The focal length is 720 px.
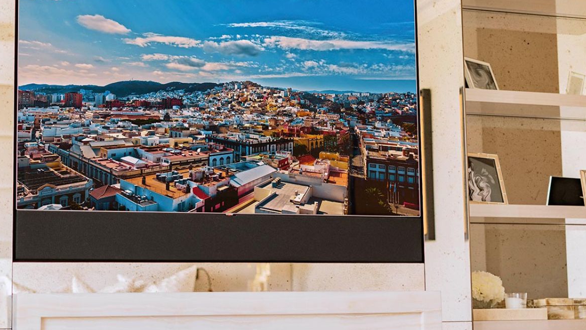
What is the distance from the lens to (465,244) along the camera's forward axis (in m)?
3.22

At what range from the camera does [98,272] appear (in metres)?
2.83

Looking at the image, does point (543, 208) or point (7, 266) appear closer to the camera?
point (7, 266)

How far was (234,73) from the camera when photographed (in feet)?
10.2

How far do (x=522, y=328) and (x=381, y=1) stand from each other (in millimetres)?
1578

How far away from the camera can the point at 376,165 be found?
10.5 ft

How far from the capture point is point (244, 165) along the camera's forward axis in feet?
10.1

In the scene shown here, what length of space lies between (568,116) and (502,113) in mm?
370

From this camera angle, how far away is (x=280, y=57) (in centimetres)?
318

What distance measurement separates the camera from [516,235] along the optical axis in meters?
3.41

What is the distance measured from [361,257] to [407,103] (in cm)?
73

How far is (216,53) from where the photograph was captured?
122 inches

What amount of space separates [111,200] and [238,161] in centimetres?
55

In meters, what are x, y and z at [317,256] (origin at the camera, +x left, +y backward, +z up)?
(-0.10, -3.06, -0.39)

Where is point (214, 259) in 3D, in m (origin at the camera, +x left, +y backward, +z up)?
(0.32, -2.94, -0.39)

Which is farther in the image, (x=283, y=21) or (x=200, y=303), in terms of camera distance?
(x=283, y=21)

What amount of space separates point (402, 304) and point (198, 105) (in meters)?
1.17

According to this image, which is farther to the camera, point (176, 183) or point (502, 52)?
point (502, 52)

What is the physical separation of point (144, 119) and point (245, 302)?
2.82ft

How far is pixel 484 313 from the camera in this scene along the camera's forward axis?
3171 millimetres

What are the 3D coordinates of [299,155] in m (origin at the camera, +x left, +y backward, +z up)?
(-0.03, -3.15, 0.04)
